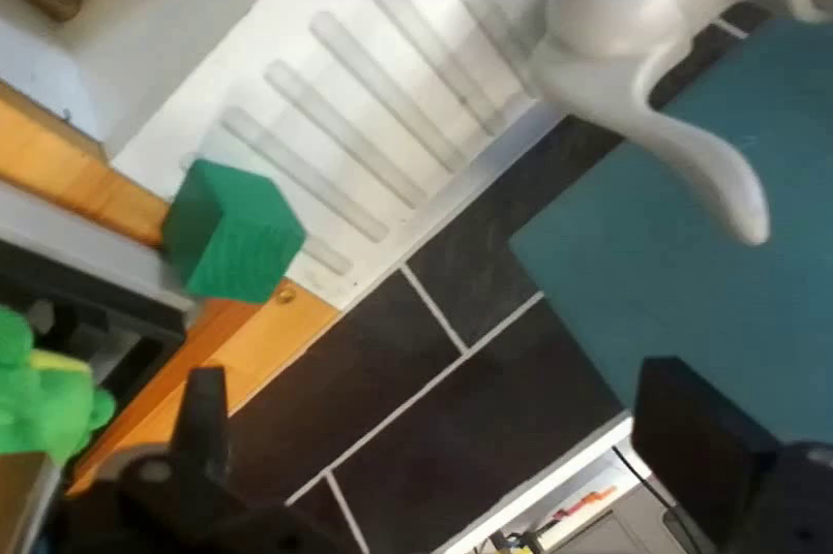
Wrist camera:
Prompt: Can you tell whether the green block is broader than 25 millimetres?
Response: yes

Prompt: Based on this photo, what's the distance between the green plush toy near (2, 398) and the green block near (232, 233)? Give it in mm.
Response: 72

